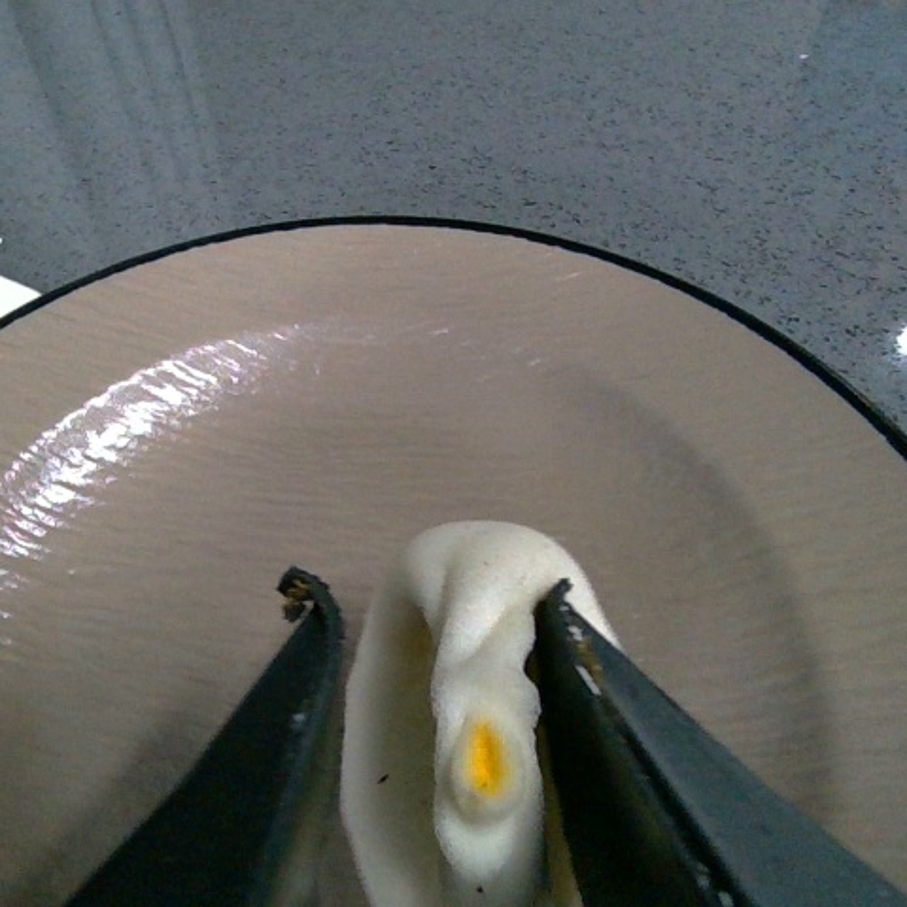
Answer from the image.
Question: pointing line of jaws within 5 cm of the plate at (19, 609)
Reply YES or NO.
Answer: NO

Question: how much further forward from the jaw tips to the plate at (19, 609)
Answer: Roughly 1.7 in.

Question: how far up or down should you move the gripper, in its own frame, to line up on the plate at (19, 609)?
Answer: Down 1.3 in.

